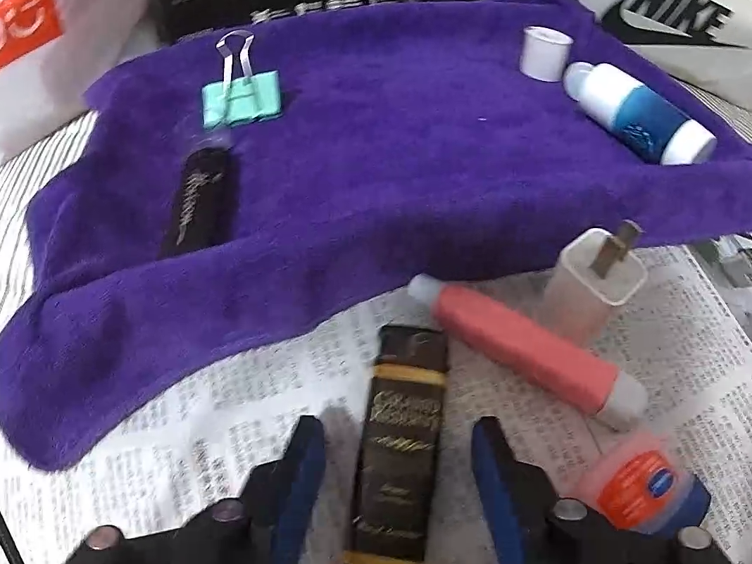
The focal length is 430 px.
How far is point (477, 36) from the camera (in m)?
0.258
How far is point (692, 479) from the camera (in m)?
0.096
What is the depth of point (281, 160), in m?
0.187
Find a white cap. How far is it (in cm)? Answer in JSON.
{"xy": [546, 46], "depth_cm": 22.1}
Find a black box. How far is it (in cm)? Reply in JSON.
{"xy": [394, 481], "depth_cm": 11.0}
